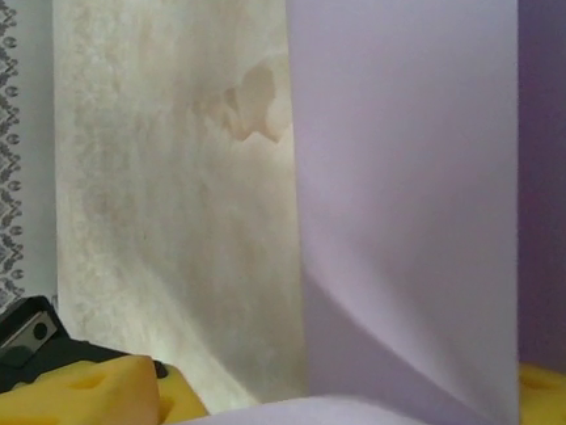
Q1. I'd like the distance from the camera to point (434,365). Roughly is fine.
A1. 0.09 m

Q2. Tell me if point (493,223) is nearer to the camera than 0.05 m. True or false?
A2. false

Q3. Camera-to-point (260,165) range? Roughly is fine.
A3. 0.18 m

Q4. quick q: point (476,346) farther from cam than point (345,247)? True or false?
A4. false

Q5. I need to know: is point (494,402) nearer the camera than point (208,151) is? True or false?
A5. true

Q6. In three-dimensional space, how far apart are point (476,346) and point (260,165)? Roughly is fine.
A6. 0.12 m

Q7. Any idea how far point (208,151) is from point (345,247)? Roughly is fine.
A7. 0.11 m

